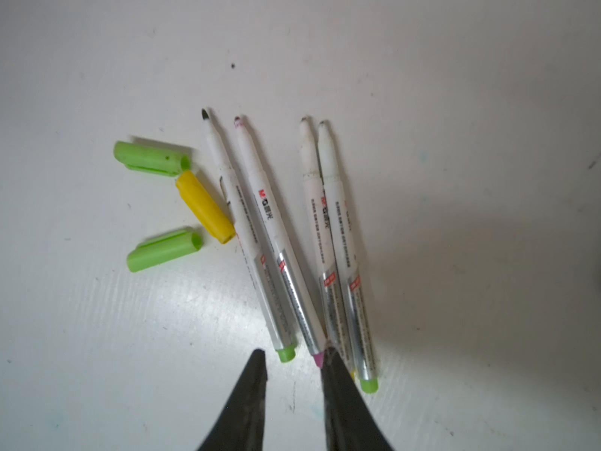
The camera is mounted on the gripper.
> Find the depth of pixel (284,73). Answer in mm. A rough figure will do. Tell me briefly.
Approximately 136 mm.
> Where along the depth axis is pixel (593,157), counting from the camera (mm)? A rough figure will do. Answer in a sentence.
I'd estimate 120 mm.
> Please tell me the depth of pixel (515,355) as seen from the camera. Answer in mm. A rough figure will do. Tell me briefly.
Roughly 128 mm.
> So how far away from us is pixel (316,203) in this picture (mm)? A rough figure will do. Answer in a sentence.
I'd say 130 mm.
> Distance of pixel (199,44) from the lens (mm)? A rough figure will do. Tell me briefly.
Roughly 142 mm from the viewpoint.
